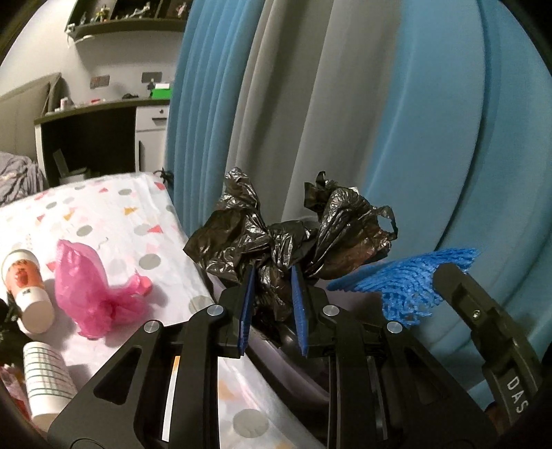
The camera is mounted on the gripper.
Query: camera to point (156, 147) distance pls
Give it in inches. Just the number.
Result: 42.3
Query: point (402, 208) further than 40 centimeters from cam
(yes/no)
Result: no
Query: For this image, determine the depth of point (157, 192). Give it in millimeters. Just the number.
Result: 389
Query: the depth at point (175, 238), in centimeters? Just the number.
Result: 29.5
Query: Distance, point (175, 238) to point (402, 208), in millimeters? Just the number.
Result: 334
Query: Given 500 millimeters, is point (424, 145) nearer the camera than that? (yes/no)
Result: yes
